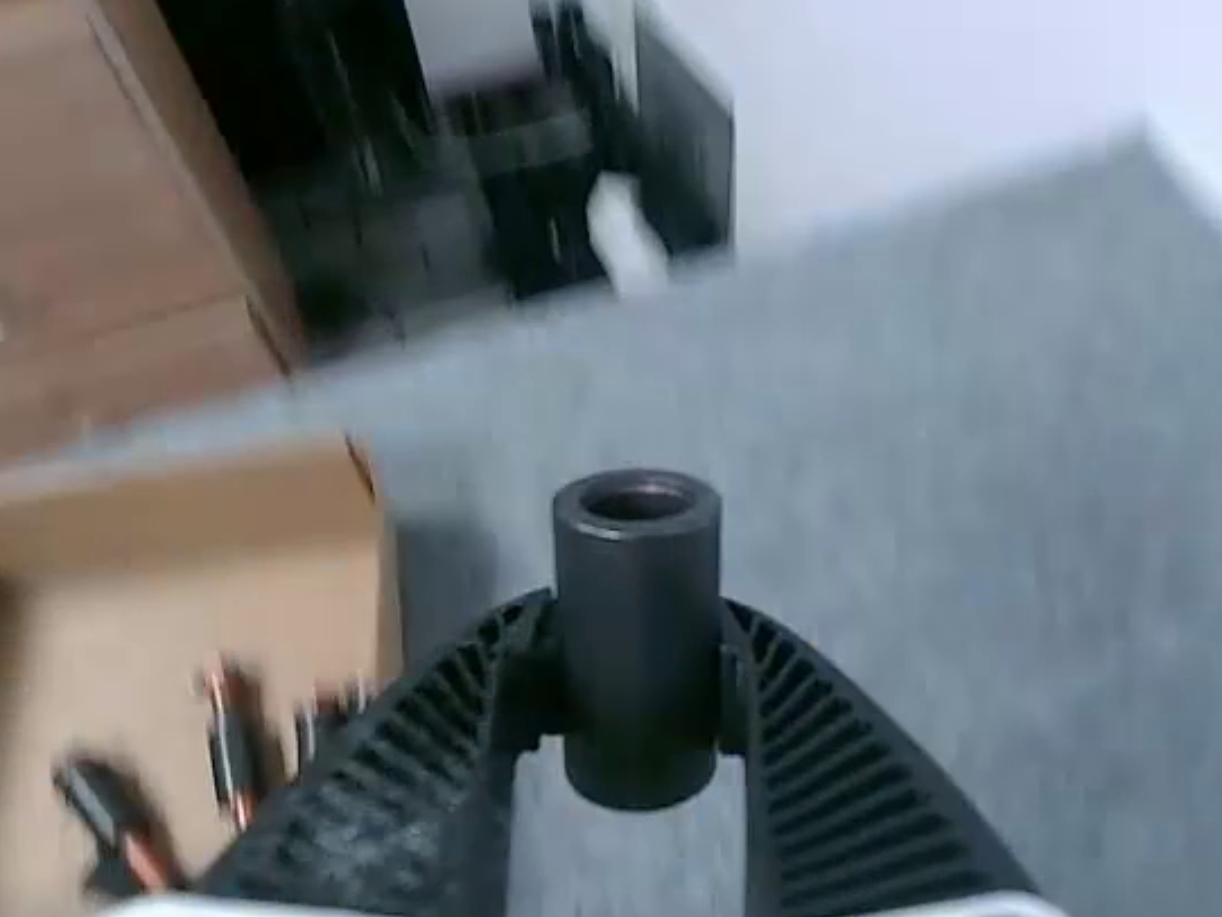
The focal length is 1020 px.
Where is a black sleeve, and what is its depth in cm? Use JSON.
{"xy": [638, 574], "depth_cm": 11.7}
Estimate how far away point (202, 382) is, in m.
1.227
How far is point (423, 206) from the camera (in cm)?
158.1
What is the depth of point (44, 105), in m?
0.936
